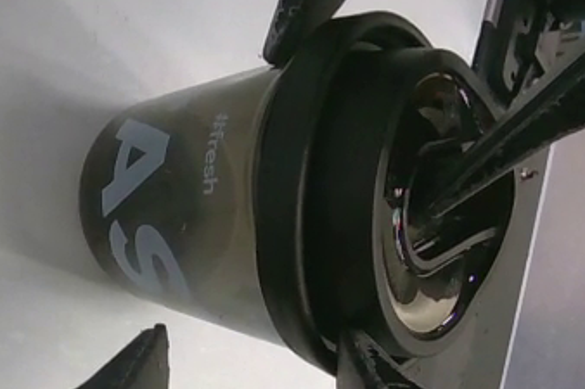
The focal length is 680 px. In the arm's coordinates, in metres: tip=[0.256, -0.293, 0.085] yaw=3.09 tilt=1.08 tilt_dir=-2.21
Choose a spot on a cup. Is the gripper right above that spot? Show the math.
Cup: pixel (189, 206)
Where the gripper would land: (246, 343)
Offset right in the picture: about -0.003 m
Offset up in the picture: about 0.031 m
Picture right, in the arm's axes = (cos(yaw), sin(yaw)) = (cos(3.09), sin(3.09)) = (-0.999, 0.052)
Picture up, in the arm's axes = (-sin(yaw), cos(yaw)) = (-0.052, -0.999)
Move = offset right * picture right + offset up * picture up = -0.003 * (-0.999, 0.052) + 0.031 * (-0.052, -0.999) = (0.001, -0.031) m
Target = tip + move = (0.256, -0.293) + (0.001, -0.031) = (0.257, -0.324) m
Distance to move = sqrt(0.001^2 + (-0.031)^2) = 0.031 m
Lined up (within 0.02 m)? 0.031 >= 0.02, so no
